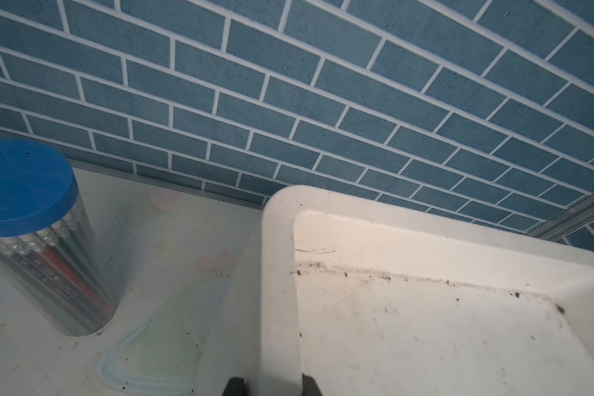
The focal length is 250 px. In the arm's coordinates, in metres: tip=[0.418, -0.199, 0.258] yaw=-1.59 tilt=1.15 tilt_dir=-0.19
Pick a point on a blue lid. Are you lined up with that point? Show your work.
Blue lid: at (3, 188)
Where the gripper would land if lowered straight down: (270, 379)
Offset right in the image: about -0.153 m
Offset up in the image: about 0.100 m
Image right, in the arm's axes = (cos(yaw), sin(yaw)) = (cos(-1.59), sin(-1.59)) = (-0.019, -1.000)
Image up, in the arm's axes = (-sin(yaw), cos(yaw)) = (1.000, -0.019)
Move = offset right * image right + offset up * image up = -0.153 * (-0.019, -1.000) + 0.100 * (1.000, -0.019) = (0.103, 0.151) m
Target = tip + move = (0.418, -0.199) + (0.103, 0.151) = (0.521, -0.048) m
Length of the move = sqrt(0.103^2 + 0.151^2) = 0.183 m
Lined up (within 0.02 m)? 0.183 >= 0.02, so no
